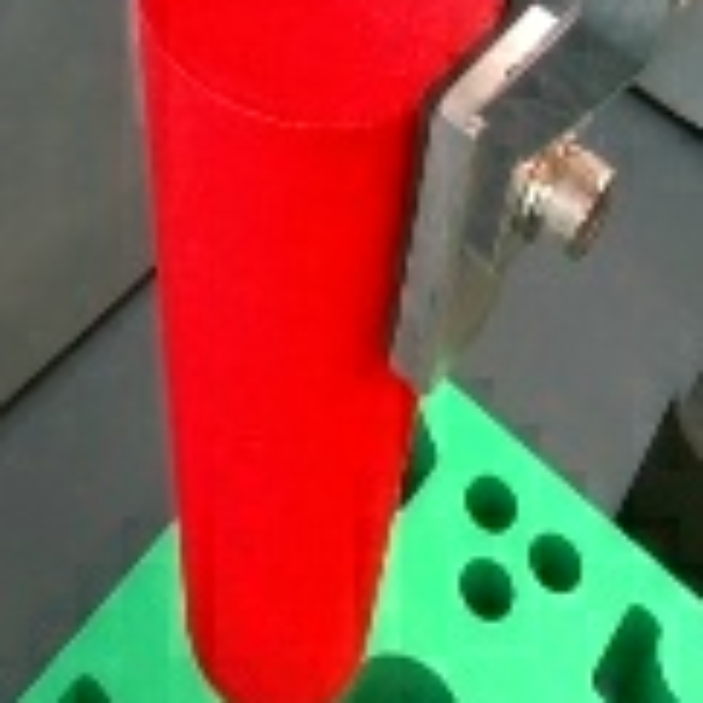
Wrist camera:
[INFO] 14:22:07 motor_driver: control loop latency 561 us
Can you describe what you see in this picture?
A bright red cylinder with a rounded lower end is next to a metal bracket-like part with a bolt, above a green board with dark holes and slots, with grey surfaces behind.
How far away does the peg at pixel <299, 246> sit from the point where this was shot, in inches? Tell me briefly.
About 5.0in.
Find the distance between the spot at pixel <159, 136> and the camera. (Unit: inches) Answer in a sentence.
The camera is 5.1in from the spot at pixel <159, 136>.
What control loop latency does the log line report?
561 us
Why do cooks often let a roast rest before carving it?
Resting helps the meat keep more of its juices when it is cut.
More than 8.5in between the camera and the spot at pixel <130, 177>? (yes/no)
yes
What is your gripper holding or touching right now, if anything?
A red cylinder
